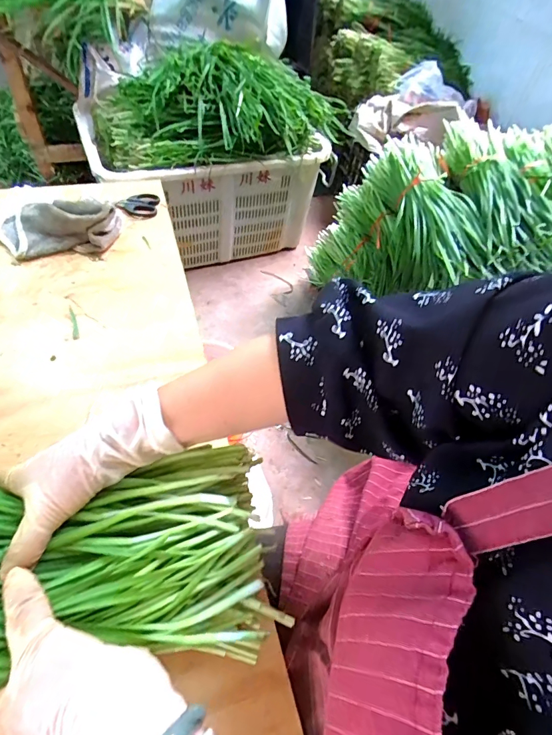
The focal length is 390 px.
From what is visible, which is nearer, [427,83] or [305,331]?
[305,331]

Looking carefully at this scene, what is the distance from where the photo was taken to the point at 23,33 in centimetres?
113.7

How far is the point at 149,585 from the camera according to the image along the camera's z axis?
25.4cm

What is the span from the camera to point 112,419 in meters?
0.273

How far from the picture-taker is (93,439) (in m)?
0.270

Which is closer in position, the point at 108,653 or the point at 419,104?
the point at 108,653

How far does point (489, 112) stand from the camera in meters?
1.829

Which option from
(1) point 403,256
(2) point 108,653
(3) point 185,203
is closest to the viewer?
(2) point 108,653

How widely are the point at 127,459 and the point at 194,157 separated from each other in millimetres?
954

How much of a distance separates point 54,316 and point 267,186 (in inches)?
34.48

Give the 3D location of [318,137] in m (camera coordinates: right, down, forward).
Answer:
(0.127, -0.692, 1.173)

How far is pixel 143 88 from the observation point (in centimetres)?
106.5

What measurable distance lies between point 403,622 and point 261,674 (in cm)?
19.2

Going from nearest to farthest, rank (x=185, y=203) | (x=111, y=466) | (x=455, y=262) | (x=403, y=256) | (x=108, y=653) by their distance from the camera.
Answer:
(x=108, y=653) → (x=111, y=466) → (x=455, y=262) → (x=403, y=256) → (x=185, y=203)

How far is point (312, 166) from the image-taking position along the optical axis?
1203 millimetres

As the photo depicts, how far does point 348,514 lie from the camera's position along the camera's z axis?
43.9cm

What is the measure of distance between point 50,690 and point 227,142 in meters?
1.109

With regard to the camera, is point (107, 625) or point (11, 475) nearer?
point (107, 625)

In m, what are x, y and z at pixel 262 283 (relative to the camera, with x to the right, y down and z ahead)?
(-0.047, -0.293, 1.356)

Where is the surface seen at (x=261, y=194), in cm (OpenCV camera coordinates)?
(-4.6, -53.3, 120.0)

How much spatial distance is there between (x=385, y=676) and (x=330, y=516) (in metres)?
0.272

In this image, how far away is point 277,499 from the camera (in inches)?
35.93

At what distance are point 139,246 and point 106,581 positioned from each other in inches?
18.57
